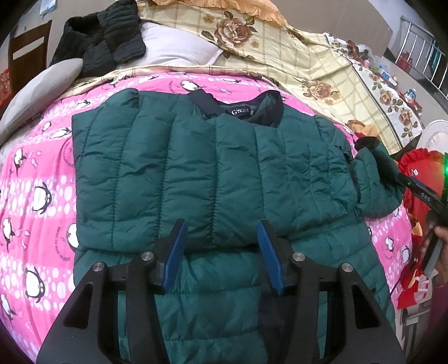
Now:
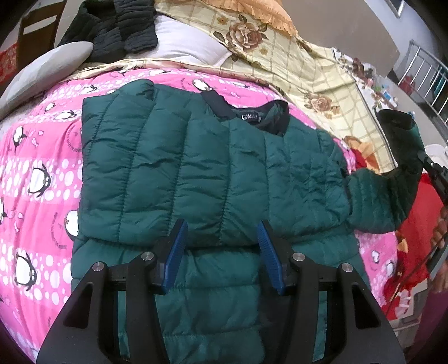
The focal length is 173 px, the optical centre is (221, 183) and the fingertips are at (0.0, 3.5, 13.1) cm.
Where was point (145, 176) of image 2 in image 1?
[132, 184]
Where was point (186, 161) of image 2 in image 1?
[170, 164]
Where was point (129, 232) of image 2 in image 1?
[122, 240]
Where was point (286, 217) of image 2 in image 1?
[284, 212]
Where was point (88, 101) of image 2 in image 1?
[76, 117]
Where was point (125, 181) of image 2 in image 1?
[113, 191]
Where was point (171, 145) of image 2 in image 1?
[154, 150]
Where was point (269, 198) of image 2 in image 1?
[262, 193]
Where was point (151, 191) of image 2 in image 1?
[139, 199]
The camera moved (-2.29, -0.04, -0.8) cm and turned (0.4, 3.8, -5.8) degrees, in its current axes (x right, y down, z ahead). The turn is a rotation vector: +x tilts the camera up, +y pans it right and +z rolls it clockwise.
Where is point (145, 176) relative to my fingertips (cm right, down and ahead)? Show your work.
In image 1: (132, 184)
Lens distortion: too large to triangulate
Depth ~ 14.7 cm
Right of the camera ~ -6.9 cm
Down from the camera ~ -0.6 cm
From the fingertips = (right, down, depth) - fingertips = (-6.9, -0.6, 14.7) - (0.0, 3.5, 13.1) = (-6.9, -4.1, 1.6) cm
Between the fingers? no
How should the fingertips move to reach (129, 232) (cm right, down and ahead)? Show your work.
In image 1: (122, 240)
Lens distortion: too large to triangulate
Depth ~ 13.7 cm
Right of the camera ~ -8.4 cm
Down from the camera ~ 4.5 cm
From the fingertips = (right, down, depth) - fingertips = (-8.4, 4.5, 13.7) - (0.0, 3.5, 13.1) = (-8.4, 1.0, 0.6) cm
Between the fingers? no
